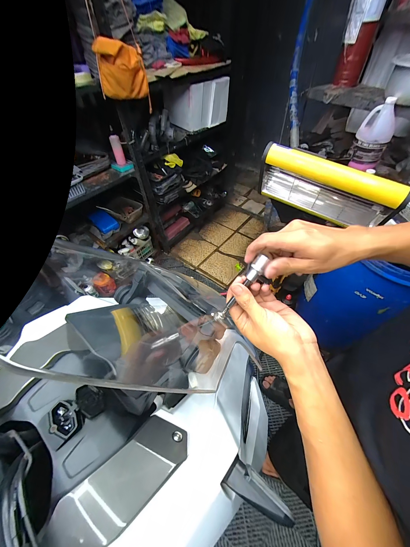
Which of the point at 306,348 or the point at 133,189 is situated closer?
the point at 306,348

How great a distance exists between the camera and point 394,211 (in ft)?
1.882

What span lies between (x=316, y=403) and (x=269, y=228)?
1.149 meters

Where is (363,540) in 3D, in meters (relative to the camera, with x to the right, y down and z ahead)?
(0.152, 0.256, 0.204)

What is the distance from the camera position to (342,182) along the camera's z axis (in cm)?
59.2

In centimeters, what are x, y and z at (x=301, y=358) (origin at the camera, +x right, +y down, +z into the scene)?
(11.7, 10.3, 25.8)

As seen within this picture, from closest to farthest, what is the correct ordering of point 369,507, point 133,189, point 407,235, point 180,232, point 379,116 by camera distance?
point 369,507
point 407,235
point 379,116
point 133,189
point 180,232

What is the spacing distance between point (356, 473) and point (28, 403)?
1.363 feet

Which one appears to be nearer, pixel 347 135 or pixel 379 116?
pixel 379 116

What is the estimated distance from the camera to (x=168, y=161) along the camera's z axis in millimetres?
1413

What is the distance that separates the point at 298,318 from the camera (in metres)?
0.296

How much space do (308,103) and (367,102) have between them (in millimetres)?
280

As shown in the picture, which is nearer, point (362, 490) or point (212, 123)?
point (362, 490)

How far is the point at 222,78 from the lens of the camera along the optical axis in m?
1.381

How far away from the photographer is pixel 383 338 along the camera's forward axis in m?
0.259

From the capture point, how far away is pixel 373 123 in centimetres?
98.8

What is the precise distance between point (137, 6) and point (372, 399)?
1.659 m

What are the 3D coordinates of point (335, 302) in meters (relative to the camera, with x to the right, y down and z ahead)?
(0.561, 0.124, 0.915)

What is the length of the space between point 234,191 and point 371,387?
2.328 meters

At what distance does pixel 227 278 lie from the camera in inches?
66.38

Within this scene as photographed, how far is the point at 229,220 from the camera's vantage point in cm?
213.6

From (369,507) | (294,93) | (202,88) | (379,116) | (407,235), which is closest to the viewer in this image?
(369,507)

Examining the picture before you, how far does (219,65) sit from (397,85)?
0.996 meters
